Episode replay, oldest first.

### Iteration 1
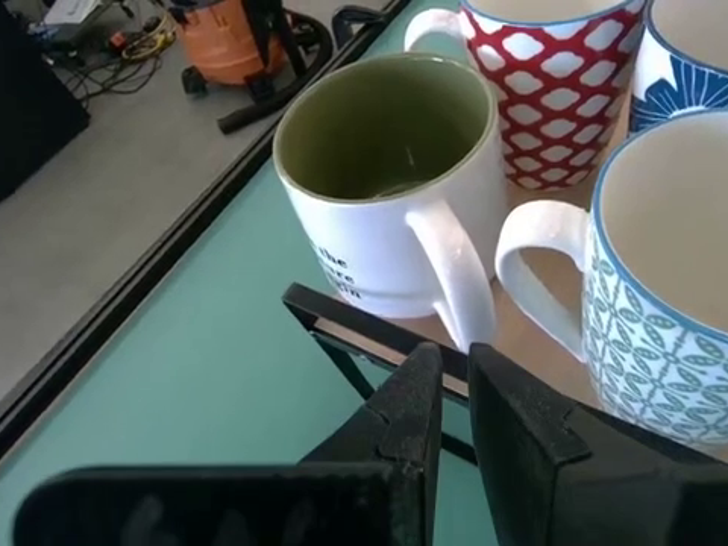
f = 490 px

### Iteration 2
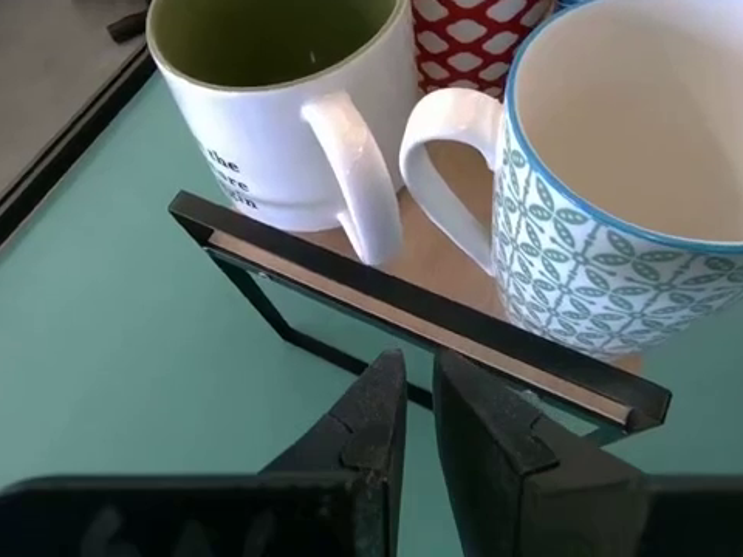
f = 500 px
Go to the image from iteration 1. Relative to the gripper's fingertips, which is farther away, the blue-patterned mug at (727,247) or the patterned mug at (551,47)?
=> The patterned mug
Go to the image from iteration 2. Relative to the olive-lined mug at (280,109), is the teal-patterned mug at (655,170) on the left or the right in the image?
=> Right
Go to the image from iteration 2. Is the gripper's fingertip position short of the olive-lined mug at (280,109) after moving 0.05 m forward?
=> Yes
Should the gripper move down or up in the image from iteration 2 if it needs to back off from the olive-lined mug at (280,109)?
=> Down
